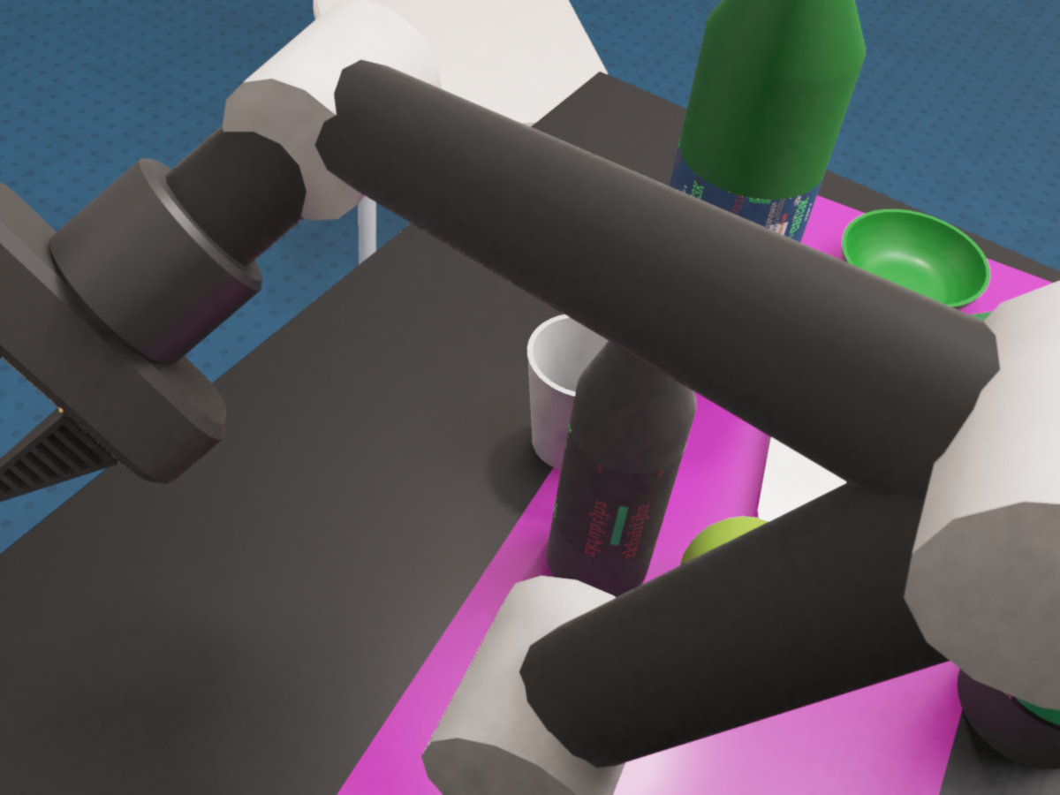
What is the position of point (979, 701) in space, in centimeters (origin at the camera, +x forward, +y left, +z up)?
(61.3, -23.7, -16.0)

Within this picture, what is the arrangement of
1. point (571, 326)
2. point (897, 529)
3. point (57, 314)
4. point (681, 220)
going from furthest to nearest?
point (571, 326) > point (57, 314) > point (681, 220) > point (897, 529)

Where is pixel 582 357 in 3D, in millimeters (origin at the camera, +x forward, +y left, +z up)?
(714, -32, 25)

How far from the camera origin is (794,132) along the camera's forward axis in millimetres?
630

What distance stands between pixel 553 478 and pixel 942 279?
359 millimetres

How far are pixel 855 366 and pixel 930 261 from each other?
659 millimetres

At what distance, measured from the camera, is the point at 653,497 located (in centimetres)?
58.9

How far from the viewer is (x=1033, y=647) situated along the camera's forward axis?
0.771ft

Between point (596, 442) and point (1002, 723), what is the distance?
260 mm

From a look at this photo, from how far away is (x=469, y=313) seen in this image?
0.802 metres

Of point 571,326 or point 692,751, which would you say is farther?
point 571,326

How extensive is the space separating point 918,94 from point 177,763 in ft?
8.703

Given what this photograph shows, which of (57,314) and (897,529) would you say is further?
(57,314)

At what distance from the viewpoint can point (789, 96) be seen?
61.3 centimetres

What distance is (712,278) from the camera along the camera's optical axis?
0.974ft

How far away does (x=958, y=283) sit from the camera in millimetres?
855

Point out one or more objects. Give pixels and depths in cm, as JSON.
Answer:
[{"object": "bowl", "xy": [918, 254], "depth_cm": 87.9}]

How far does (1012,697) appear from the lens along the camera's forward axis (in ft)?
1.927
